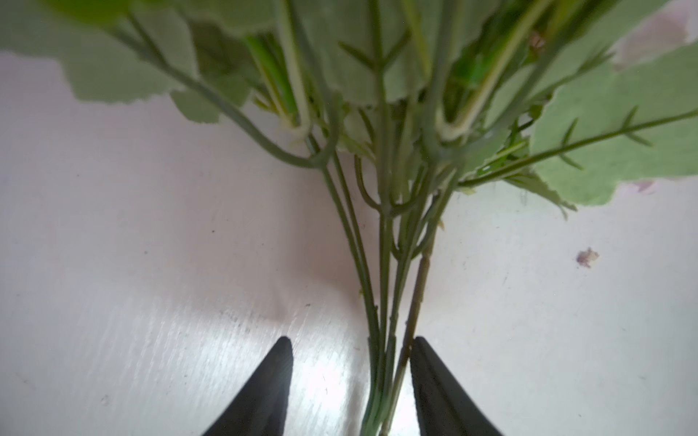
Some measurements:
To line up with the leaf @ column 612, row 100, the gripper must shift right.
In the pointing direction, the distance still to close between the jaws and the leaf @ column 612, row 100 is 0.018 m.
